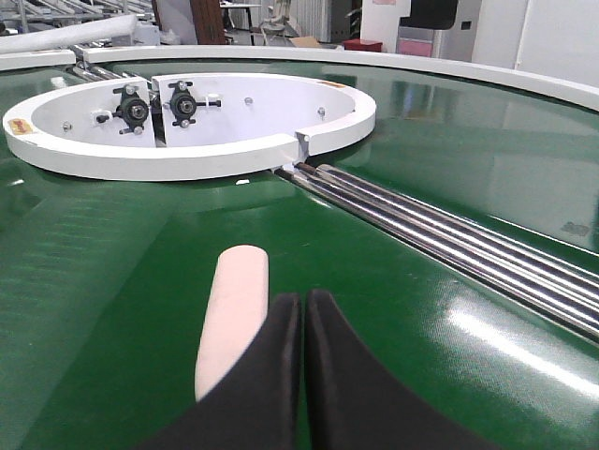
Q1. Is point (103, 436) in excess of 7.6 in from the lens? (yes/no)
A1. yes

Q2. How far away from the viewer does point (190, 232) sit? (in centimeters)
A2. ~49.2 cm

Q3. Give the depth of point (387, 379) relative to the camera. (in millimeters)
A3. ~77 mm

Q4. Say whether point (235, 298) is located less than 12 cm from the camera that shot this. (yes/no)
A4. no

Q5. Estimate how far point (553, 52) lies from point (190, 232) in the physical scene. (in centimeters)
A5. ~325.6 cm

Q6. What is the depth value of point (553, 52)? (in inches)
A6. ~119.4 in

